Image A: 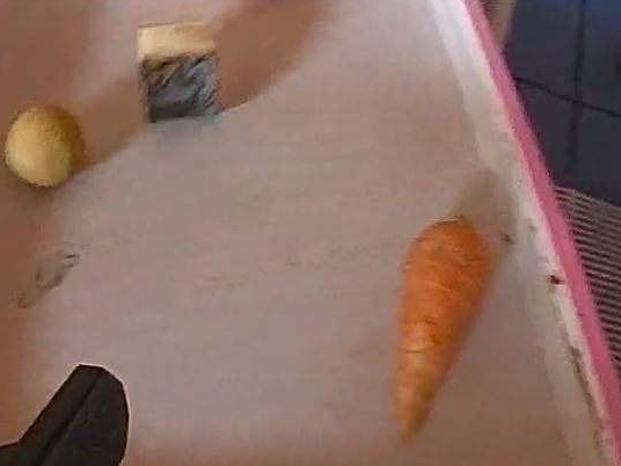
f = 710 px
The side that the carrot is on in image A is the right.
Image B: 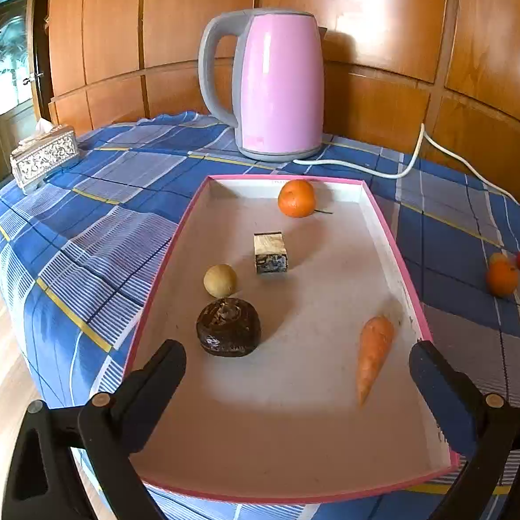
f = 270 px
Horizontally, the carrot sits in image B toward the right.
